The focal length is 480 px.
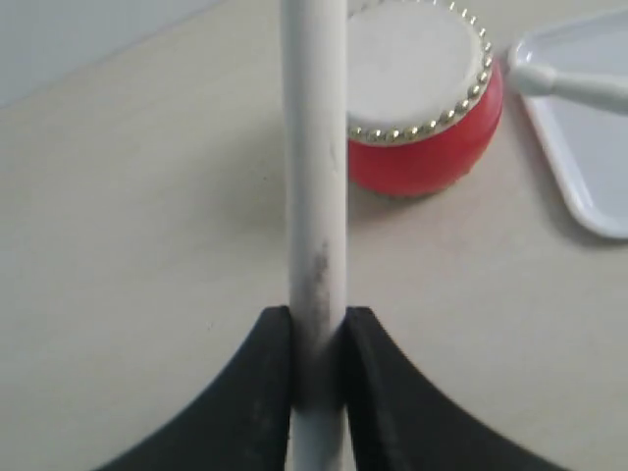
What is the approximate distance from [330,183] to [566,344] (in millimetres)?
289

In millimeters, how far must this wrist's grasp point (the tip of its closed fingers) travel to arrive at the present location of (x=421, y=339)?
246

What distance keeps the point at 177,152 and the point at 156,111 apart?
64 mm

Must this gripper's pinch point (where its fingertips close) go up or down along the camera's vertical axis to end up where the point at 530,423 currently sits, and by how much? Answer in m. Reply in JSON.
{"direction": "down", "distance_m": 0.101}

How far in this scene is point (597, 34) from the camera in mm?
405

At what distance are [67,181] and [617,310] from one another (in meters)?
0.500

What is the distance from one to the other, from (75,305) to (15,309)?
0.066 meters

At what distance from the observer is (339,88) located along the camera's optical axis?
97 millimetres

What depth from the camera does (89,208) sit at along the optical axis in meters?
0.482

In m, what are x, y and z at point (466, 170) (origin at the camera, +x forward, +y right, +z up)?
(0.359, 0.114, 0.032)

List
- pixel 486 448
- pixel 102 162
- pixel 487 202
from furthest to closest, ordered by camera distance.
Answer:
pixel 102 162
pixel 487 202
pixel 486 448

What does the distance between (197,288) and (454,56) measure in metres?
0.270

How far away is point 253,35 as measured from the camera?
0.517 meters

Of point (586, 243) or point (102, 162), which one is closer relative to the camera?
point (586, 243)

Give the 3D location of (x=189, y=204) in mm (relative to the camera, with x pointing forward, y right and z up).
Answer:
(450, -114, 8)

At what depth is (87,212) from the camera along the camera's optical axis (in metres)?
0.480

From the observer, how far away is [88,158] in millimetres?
510

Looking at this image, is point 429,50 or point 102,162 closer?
point 429,50

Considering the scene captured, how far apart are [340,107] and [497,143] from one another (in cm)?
32.7

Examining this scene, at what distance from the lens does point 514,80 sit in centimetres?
40.8

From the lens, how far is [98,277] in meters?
0.446

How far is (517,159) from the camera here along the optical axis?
0.380m

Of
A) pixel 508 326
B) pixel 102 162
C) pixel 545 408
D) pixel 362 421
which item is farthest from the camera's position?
pixel 102 162

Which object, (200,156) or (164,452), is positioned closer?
(164,452)

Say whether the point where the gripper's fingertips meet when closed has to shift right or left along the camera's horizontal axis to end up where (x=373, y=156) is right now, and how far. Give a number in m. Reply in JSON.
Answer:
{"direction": "right", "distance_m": 0.039}

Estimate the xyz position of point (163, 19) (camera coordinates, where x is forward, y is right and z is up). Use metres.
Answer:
(0.555, -0.170, 0.221)

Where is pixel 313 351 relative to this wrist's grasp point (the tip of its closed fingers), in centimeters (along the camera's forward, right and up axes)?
(-1.5, -0.1, 0.2)
